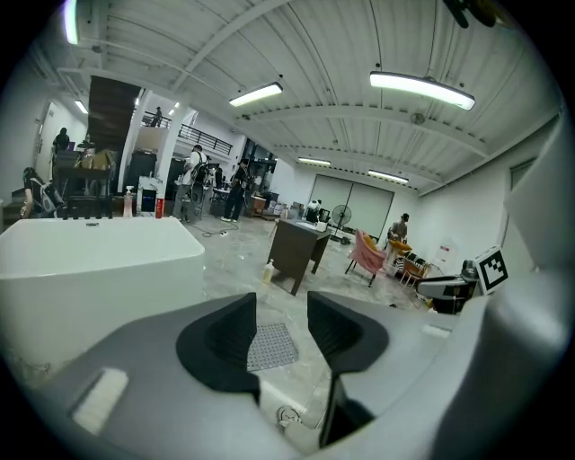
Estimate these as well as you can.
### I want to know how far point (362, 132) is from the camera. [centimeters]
236.3 centimeters.

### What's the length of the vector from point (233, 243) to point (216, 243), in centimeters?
29.2 centimeters.

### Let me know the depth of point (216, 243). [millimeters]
2107 millimeters.

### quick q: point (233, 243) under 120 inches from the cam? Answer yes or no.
Yes.

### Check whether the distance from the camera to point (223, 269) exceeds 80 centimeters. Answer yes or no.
Yes.

